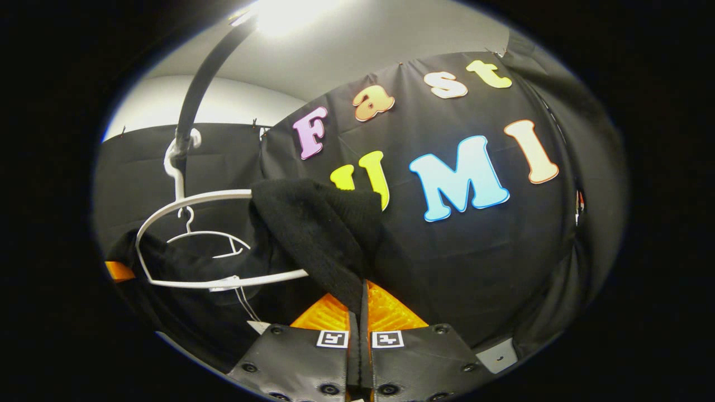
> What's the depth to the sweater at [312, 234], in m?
Around 0.129 m
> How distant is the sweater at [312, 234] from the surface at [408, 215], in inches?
Around 25.1 in
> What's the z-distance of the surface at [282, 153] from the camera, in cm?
Around 109.3 cm
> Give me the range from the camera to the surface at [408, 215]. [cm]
Around 72.0 cm
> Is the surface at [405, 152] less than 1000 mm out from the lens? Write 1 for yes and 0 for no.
1
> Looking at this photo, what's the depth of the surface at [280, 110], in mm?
Around 2275 mm
